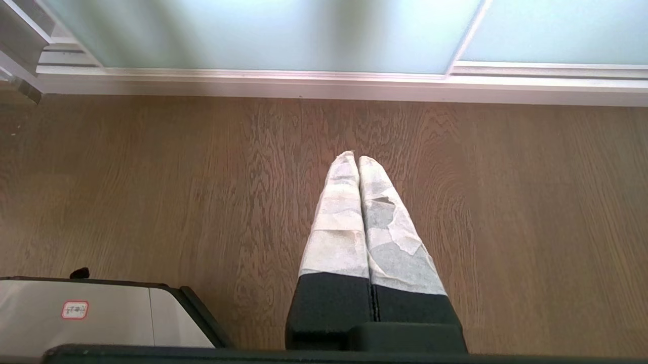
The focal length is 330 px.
The distance from the camera to the brown wood-grain floor located at <152, 192> is 75.1 cm.
The brown wood-grain floor located at <152, 192> and the spot at pixel <347, 50> sit about 54.7 cm from each other.
Of the spot at pixel <129, 290> and the spot at pixel <132, 176>, the more distant from the viewpoint is the spot at pixel <132, 176>.
The camera's distance to the spot at pixel <116, 61> comes out to 74.5 cm.
